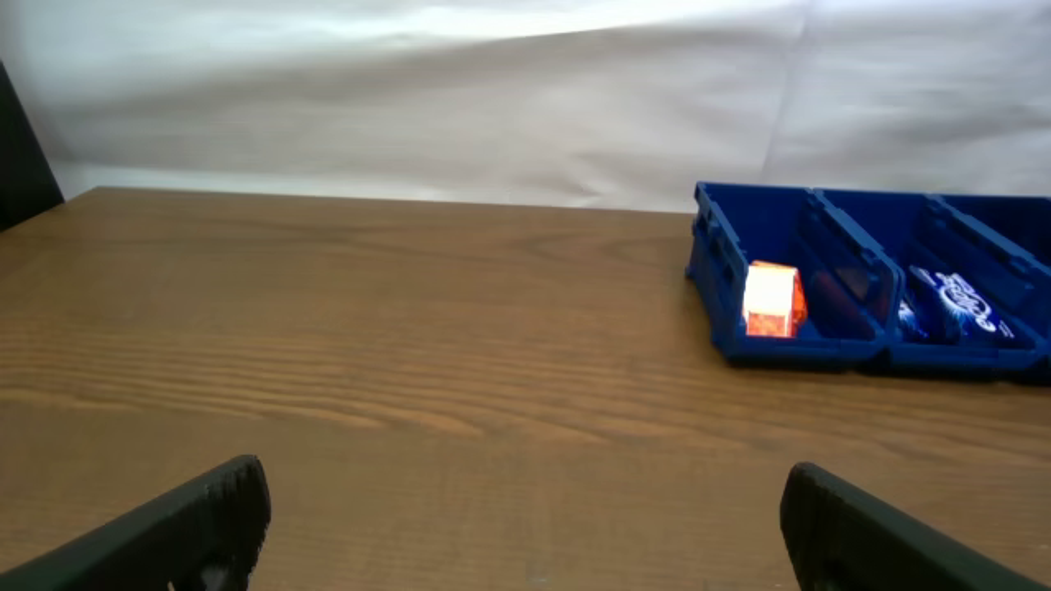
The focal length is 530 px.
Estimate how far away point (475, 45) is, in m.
0.532
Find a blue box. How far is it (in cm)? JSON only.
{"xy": [775, 224], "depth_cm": 46.7}
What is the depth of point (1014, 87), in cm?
50.5
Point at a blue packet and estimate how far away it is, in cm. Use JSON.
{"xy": [958, 317], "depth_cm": 35.8}
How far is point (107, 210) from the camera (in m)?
0.602
